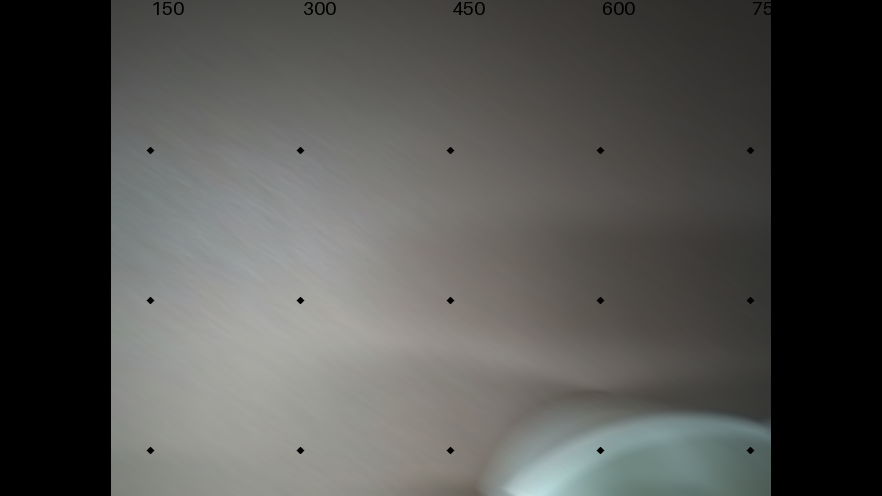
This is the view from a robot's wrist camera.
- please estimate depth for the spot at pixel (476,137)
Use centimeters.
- 19.7cm
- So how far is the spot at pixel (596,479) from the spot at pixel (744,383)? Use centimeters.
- 4.6cm
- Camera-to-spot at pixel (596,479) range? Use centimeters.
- 19.5cm
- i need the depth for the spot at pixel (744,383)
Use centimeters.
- 19.1cm
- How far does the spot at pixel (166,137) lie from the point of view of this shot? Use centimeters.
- 20.4cm
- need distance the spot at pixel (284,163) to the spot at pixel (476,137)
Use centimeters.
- 4.9cm
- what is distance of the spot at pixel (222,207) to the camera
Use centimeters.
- 20.2cm
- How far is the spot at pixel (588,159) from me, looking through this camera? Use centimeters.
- 19.4cm
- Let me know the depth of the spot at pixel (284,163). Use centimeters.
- 20.1cm
